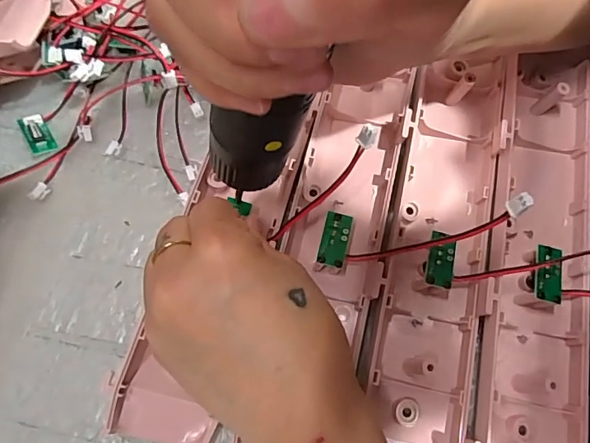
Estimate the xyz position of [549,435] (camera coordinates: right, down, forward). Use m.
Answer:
(0.126, 0.106, 0.220)

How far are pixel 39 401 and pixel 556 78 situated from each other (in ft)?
1.15

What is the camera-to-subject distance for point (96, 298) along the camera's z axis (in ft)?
0.87

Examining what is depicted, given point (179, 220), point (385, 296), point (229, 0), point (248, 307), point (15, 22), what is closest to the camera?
point (229, 0)

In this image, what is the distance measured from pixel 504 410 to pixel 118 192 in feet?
0.81

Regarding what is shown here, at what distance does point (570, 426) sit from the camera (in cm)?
21.8

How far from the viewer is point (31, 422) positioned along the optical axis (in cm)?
24.4

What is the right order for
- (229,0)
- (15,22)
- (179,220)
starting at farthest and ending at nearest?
(15,22) > (179,220) > (229,0)

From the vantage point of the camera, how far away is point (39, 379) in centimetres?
25.2

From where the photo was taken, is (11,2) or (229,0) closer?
(229,0)

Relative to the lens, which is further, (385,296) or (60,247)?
(60,247)

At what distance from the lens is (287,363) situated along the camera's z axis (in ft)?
0.55

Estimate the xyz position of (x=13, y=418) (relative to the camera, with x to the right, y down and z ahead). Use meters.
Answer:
(-0.142, 0.100, 0.245)

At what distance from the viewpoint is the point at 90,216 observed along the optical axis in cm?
28.0

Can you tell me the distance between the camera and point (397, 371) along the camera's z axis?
0.777ft

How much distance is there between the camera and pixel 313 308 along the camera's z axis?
0.590 ft

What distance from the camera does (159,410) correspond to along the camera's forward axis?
0.23 m

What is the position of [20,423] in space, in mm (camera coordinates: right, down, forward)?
(-139, 102, 244)

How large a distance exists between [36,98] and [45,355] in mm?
164

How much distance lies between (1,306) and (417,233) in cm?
23.5

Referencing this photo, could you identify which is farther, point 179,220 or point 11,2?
point 11,2

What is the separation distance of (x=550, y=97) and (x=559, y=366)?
15.9 cm

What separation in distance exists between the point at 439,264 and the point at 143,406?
0.16m
